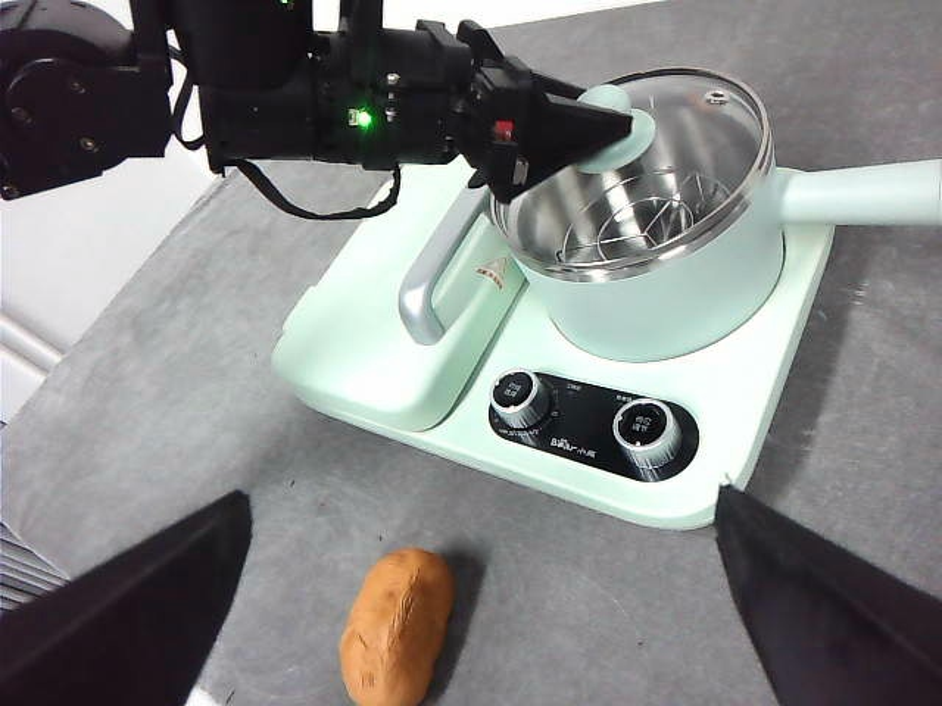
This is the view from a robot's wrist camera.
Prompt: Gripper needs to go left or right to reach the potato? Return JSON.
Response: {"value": "left"}

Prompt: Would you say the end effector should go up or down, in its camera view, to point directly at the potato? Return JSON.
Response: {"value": "down"}

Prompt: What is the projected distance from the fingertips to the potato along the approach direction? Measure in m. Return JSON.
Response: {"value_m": 0.191}

